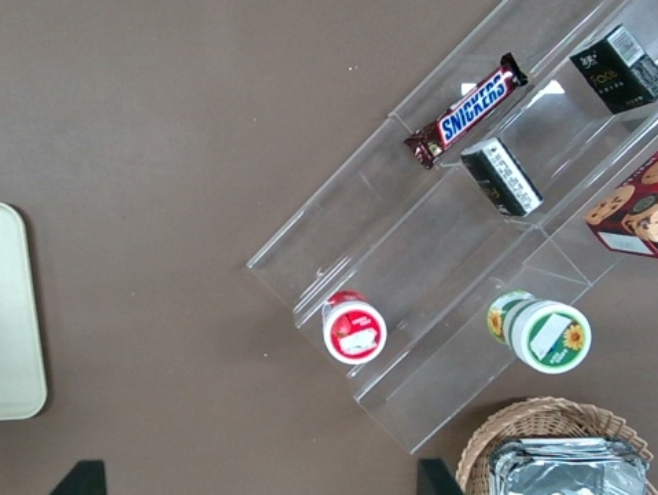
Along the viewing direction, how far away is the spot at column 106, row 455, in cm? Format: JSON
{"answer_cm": 63.1}

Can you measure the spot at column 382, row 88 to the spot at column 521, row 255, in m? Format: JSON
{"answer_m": 0.236}

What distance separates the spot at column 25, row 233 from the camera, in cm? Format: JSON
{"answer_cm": 60.1}

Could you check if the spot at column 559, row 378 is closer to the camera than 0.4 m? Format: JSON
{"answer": false}

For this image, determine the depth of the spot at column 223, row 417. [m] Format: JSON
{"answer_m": 0.635}

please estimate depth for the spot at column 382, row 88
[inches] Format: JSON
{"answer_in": 23.9}

